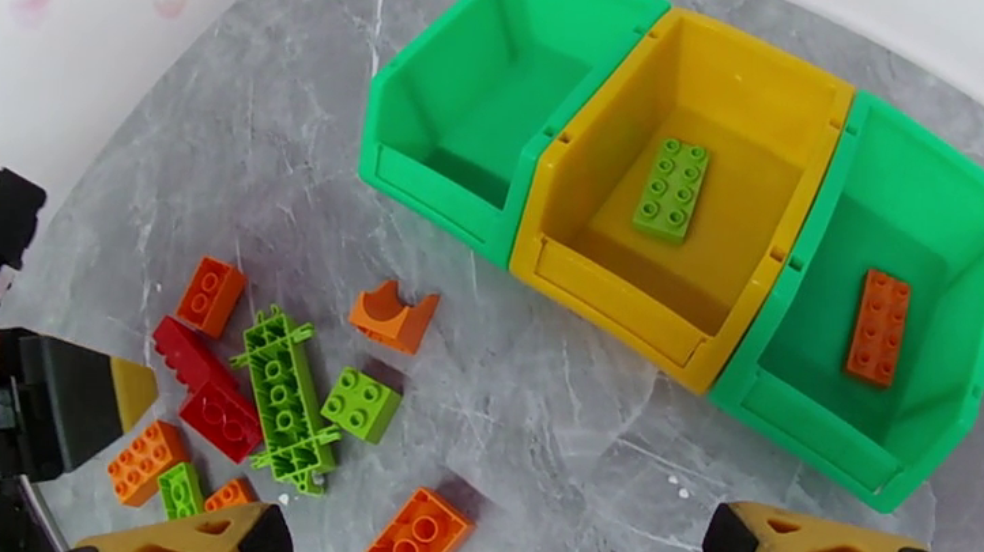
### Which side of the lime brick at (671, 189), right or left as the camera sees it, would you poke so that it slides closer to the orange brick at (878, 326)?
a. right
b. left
b.

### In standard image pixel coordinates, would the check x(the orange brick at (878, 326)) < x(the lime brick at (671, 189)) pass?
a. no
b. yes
a.

